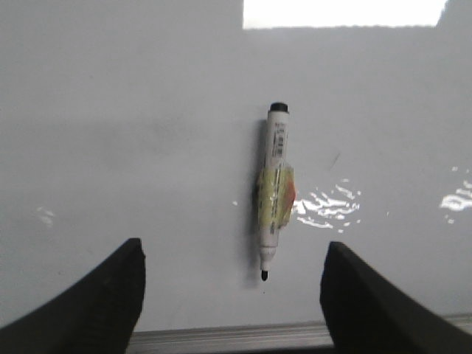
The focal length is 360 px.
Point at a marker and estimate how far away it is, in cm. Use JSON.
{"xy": [276, 178], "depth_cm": 25.5}
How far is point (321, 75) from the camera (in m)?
0.288
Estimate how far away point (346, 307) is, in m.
0.095
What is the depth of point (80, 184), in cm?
27.4
